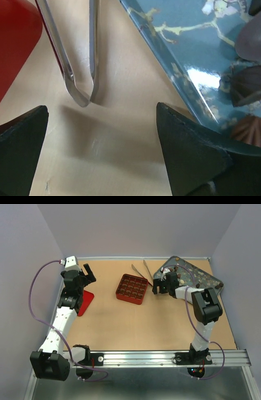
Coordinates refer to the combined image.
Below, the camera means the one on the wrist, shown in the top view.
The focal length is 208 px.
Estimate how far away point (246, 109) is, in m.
0.134
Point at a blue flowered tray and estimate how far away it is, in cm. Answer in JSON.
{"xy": [176, 12], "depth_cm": 14.2}
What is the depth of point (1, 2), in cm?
11.9
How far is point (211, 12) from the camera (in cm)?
13.8
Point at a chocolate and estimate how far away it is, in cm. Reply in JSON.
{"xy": [252, 83], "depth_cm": 11.4}
